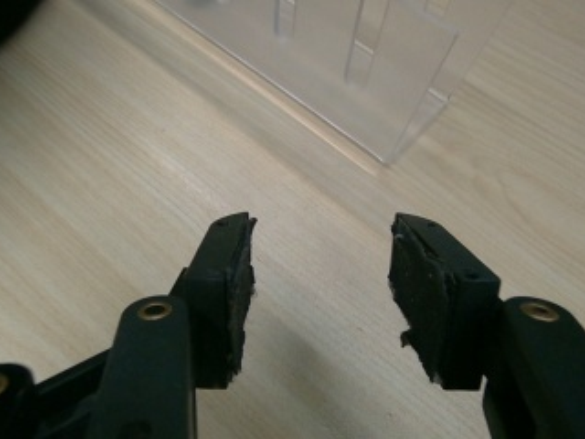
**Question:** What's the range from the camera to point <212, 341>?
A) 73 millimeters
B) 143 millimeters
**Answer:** A

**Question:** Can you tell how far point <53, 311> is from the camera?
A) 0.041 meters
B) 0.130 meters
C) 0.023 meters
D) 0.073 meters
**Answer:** B

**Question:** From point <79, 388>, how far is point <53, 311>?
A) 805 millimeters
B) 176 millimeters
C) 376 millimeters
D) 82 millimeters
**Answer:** D

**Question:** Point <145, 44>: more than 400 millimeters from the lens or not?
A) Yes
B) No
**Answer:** B

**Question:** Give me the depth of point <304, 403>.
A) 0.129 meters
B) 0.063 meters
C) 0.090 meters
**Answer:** A

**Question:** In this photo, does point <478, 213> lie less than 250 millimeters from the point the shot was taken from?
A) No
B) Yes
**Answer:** B

